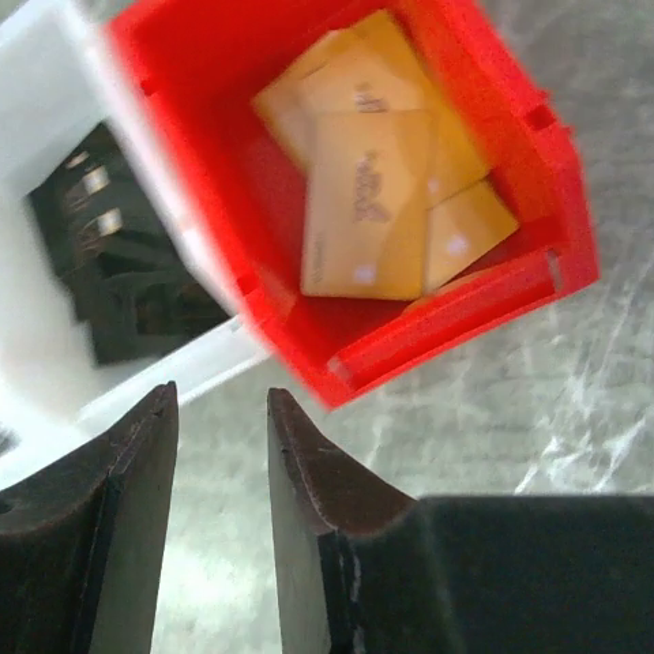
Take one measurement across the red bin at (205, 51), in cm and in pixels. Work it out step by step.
Real span ~ 11.9 cm
Opposite edges: (203, 221), (519, 67)
Span in pixels = sqrt((519 - 203)**2 + (221 - 67)**2) = 352 px
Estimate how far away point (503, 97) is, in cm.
19.4
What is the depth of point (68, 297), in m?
0.330
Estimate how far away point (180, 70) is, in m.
0.262
